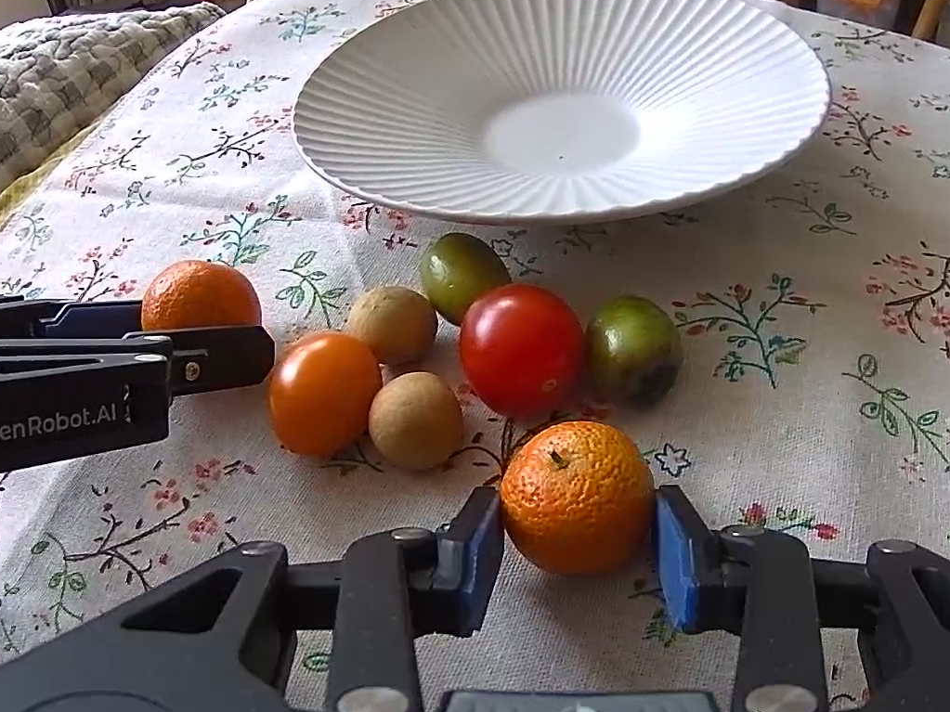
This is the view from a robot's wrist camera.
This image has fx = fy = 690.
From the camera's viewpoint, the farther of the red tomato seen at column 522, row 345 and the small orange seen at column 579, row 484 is the red tomato.
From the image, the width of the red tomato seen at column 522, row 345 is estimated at 3.3cm.
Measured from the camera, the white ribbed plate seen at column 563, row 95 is 30.2cm away.
